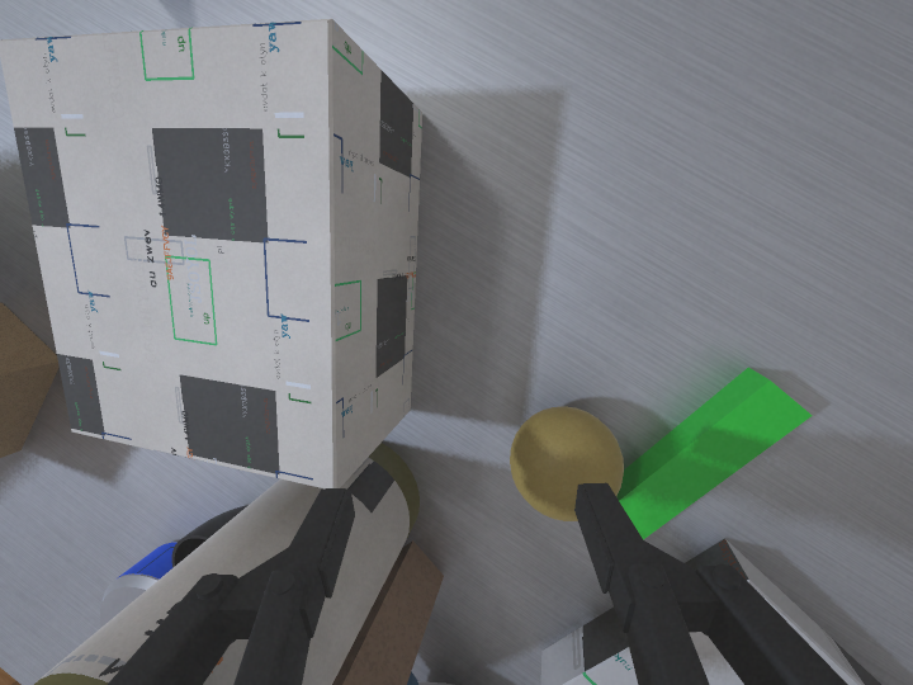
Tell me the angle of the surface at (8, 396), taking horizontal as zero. 90°
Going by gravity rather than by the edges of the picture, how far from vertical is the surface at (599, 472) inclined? 53°
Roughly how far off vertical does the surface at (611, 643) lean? 0°
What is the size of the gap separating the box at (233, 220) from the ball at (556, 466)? 51 mm
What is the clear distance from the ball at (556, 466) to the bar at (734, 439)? 7 mm
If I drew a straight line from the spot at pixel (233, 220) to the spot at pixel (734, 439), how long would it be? 181 mm
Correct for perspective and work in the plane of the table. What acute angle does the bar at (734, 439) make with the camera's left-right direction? 51°
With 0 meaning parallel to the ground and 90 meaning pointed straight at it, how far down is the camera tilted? 71°
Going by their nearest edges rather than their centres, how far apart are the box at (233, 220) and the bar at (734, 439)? 92 mm
